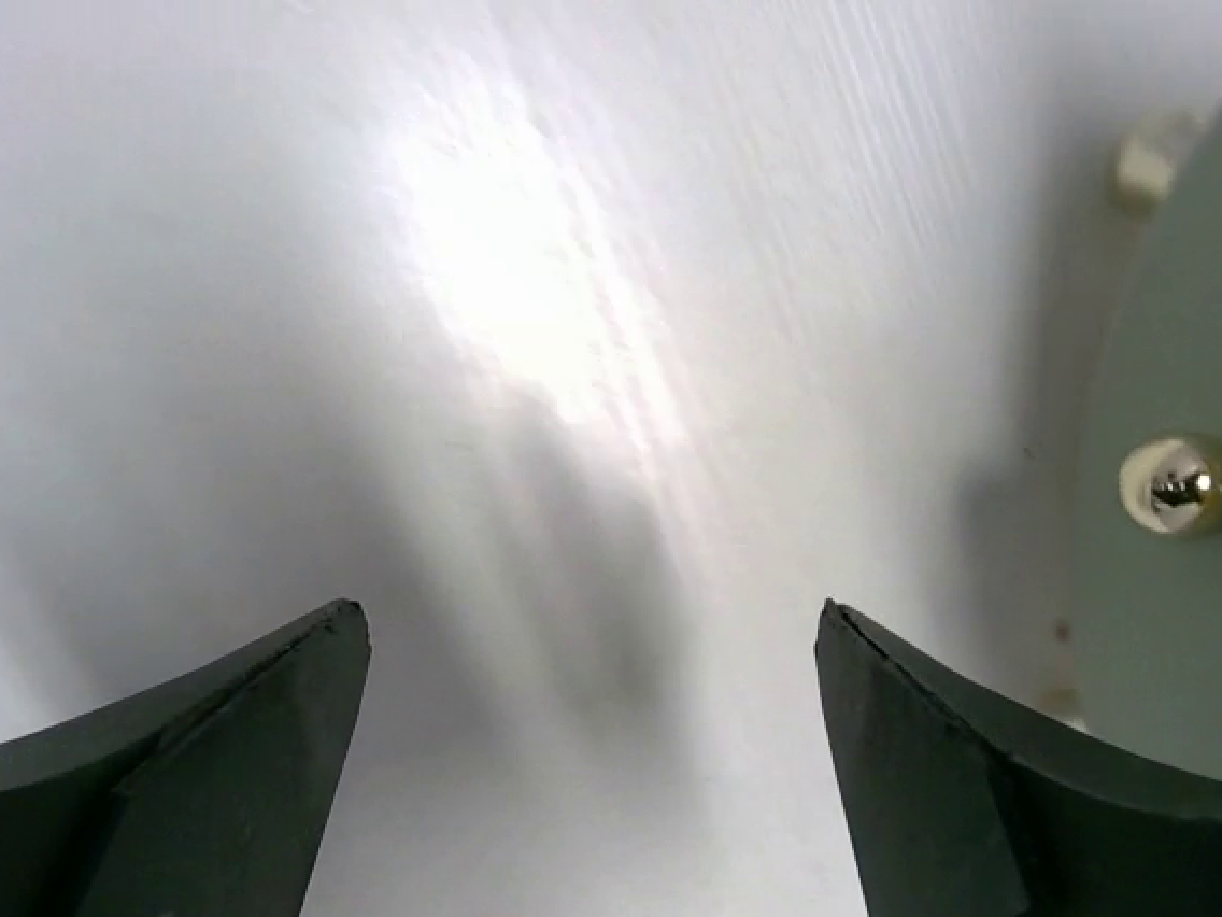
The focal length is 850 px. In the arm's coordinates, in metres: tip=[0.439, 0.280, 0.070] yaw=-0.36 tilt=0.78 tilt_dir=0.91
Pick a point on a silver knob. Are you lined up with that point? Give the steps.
Silver knob: at (1182, 485)
Where the gripper would land, going straight down: (536, 564)
Gap right in the picture ≈ 0.118 m
Gap up in the picture ≈ 0.023 m
Picture right, in the arm's axes = (cos(yaw), sin(yaw)) = (cos(-0.36), sin(-0.36)) = (0.936, -0.352)
Picture up, in the arm's axes = (-sin(yaw), cos(yaw)) = (0.352, 0.936)
Move = gap right × picture right + gap up × picture up = 0.118 × (0.936, -0.352) + 0.023 × (0.352, 0.936) = (0.119, -0.020) m
Target = tip + move = (0.439, 0.280) + (0.119, -0.020) = (0.558, 0.260) m
Length of the move = √(0.119² + (-0.020)²) = 0.121 m
Lined up (within 0.02 m)? 0.121 ≥ 0.02, so no
